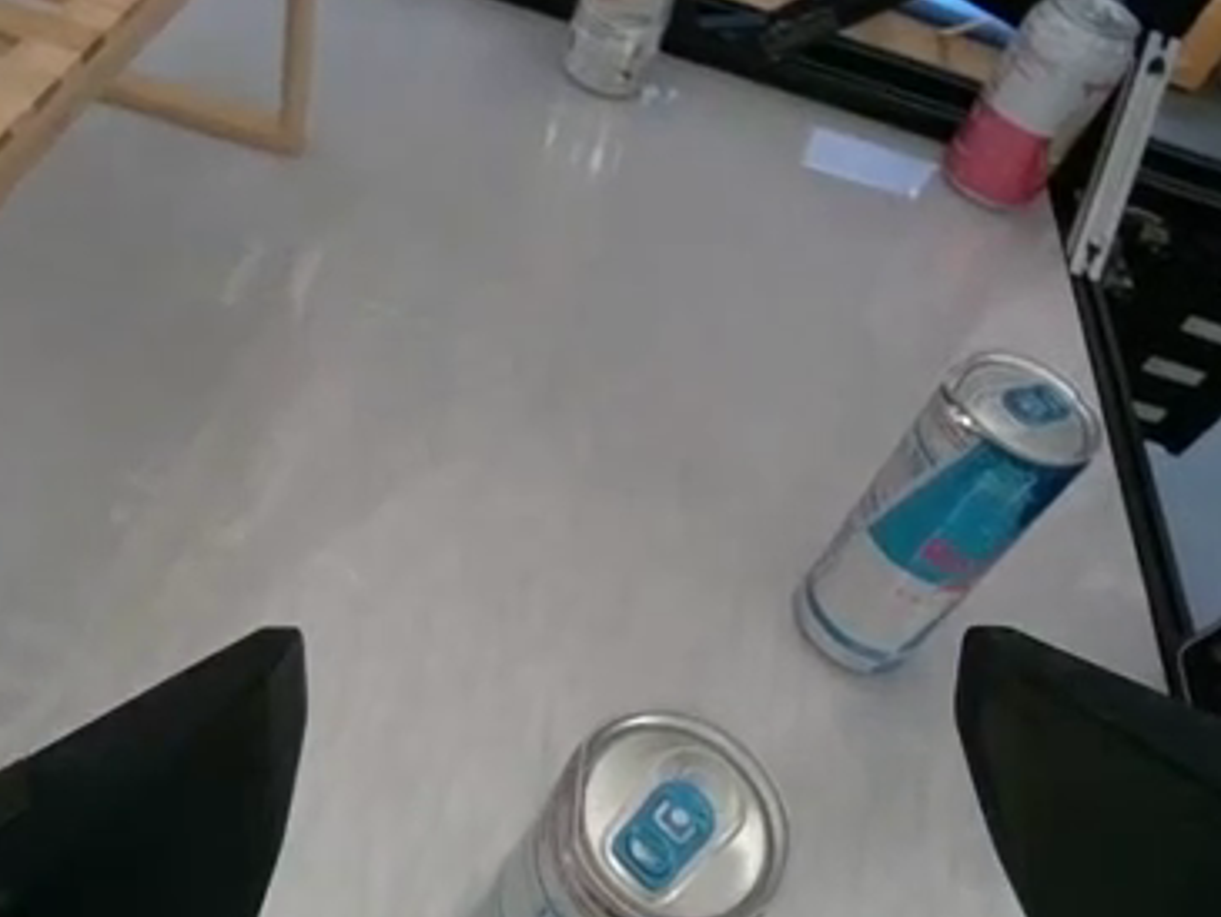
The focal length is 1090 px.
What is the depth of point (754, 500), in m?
0.48
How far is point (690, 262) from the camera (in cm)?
58.5
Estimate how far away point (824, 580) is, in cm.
42.5
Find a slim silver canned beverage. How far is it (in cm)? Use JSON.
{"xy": [650, 858], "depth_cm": 22.7}
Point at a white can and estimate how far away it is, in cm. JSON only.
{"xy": [633, 18], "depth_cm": 63.6}
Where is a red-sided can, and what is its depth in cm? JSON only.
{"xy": [1065, 58], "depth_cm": 62.3}
